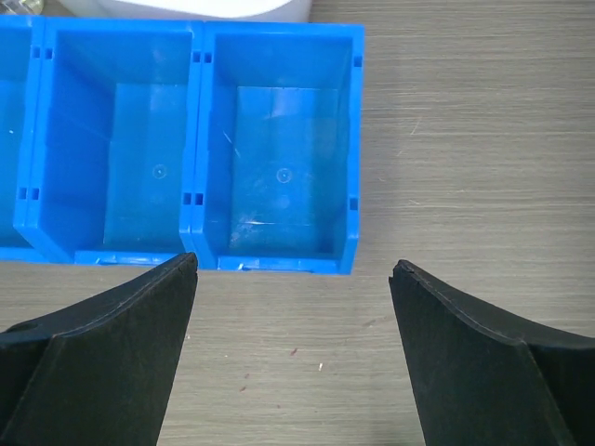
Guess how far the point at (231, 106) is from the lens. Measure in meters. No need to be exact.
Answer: 0.42 meters
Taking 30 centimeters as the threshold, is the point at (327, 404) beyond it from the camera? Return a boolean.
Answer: True
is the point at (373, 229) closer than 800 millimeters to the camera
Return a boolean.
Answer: True
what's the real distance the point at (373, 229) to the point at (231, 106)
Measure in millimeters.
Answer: 220 millimeters
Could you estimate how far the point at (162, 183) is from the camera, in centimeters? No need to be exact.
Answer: 44 centimeters
